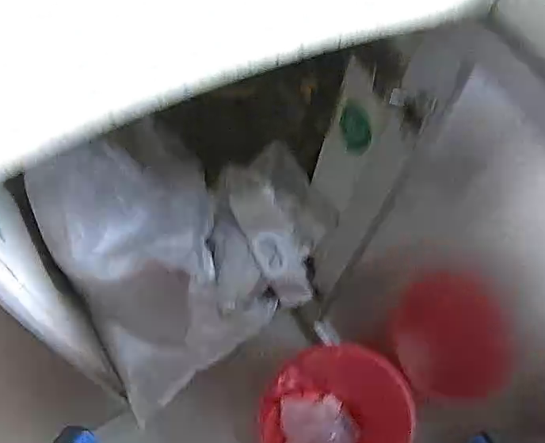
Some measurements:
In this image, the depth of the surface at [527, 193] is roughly 0.319 metres.
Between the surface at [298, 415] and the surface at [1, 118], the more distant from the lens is the surface at [298, 415].
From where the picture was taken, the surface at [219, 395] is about 0.853 metres away.
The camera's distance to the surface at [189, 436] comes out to 0.809 metres.
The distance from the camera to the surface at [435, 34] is 0.325 metres.
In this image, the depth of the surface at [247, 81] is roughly 0.552 metres.
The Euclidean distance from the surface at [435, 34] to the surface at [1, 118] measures 0.291 metres.
